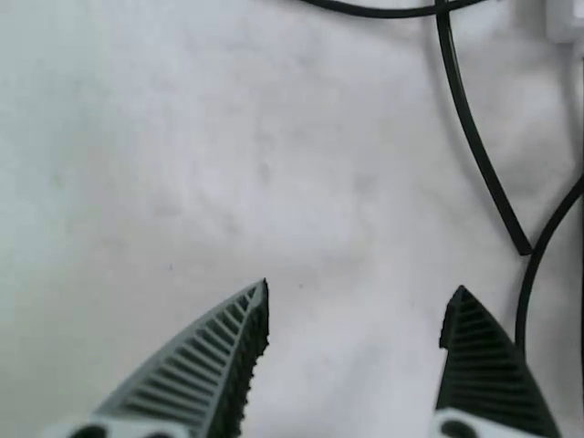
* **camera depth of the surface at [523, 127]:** 137 mm
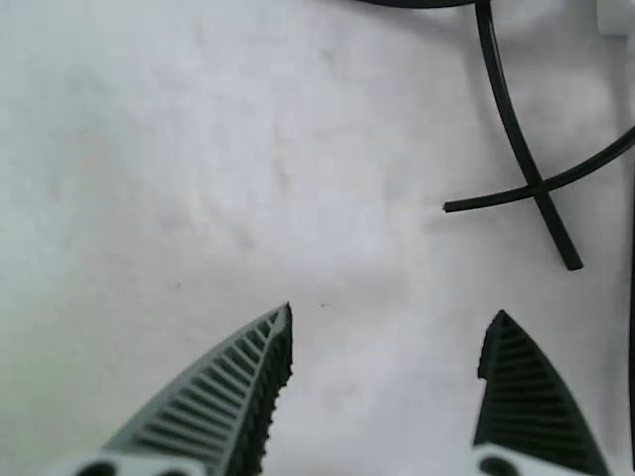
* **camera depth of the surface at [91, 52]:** 154 mm
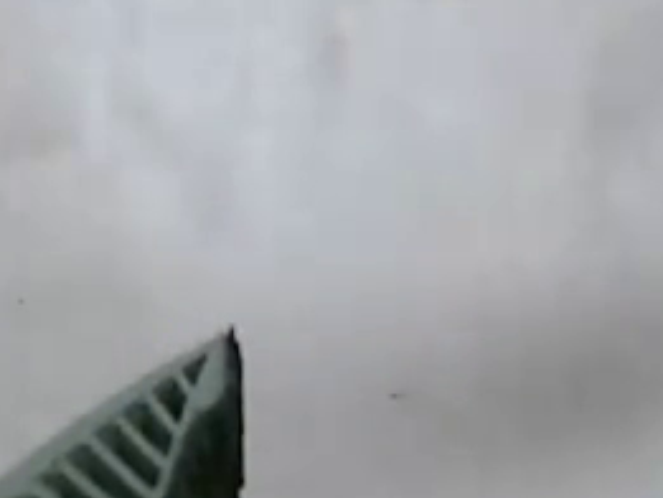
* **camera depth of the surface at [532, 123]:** 140 mm
